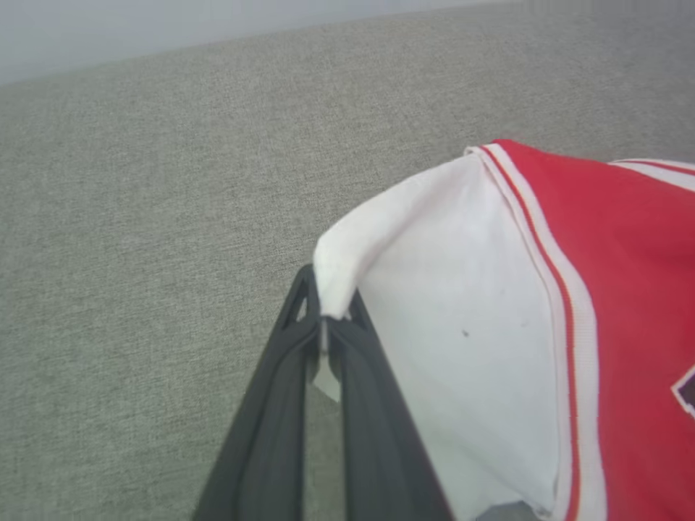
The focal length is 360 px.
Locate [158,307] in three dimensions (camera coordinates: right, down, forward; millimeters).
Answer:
(-97, 24, 177)

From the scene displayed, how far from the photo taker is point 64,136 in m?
0.24

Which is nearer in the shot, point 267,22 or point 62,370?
point 62,370

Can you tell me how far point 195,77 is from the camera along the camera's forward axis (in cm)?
26.9

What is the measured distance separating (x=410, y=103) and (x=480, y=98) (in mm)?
51

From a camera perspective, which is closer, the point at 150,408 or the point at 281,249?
the point at 150,408

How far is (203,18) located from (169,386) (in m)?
0.43

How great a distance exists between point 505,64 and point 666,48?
156 mm

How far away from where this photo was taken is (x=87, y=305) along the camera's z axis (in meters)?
0.18

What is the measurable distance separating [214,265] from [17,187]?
0.15m

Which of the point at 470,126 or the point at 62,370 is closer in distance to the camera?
the point at 62,370

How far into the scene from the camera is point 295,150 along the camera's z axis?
0.739 feet

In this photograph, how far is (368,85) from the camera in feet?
0.85

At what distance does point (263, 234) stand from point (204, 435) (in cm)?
10.2

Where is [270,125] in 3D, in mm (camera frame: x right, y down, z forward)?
(-53, -92, 236)

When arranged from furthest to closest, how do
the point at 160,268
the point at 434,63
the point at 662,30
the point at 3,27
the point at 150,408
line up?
the point at 3,27 > the point at 662,30 > the point at 434,63 > the point at 160,268 > the point at 150,408

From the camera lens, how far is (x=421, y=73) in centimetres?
26.5

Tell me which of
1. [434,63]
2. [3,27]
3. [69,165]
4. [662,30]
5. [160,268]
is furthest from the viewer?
[3,27]

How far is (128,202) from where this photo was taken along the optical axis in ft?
0.68

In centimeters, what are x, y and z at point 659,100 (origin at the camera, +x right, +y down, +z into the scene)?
(23.1, -11.9, 25.5)

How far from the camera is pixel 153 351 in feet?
0.55

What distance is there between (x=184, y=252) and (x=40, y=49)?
40.7 centimetres

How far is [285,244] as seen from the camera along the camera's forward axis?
0.19 metres
